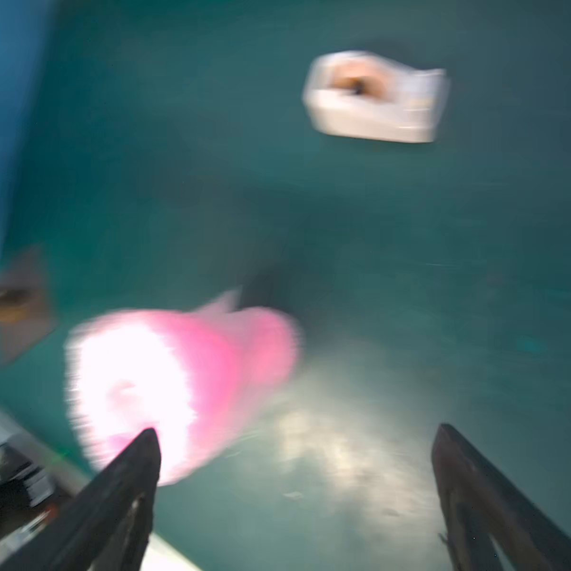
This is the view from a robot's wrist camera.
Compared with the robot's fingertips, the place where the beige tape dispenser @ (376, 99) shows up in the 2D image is higher.
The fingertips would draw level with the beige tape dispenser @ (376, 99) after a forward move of 11 inches.
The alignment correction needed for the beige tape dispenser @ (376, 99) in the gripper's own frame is 3 inches right and 4 inches up.
